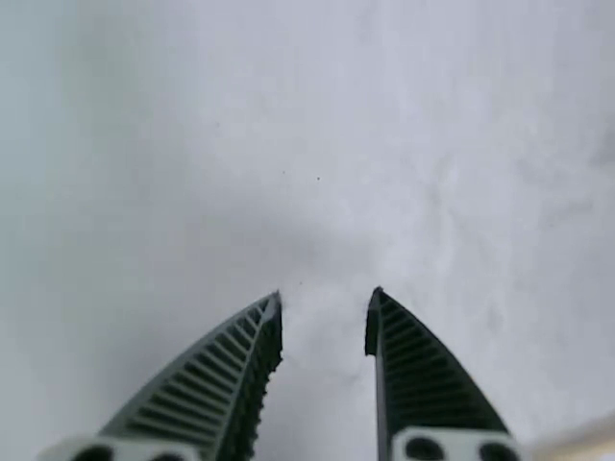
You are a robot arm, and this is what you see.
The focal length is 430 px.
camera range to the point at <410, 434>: 0.08 metres
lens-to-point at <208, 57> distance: 0.16 metres
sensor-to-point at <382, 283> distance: 0.16 metres
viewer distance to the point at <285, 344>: 0.17 metres
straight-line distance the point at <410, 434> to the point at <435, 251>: 0.08 metres
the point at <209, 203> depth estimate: 0.17 metres
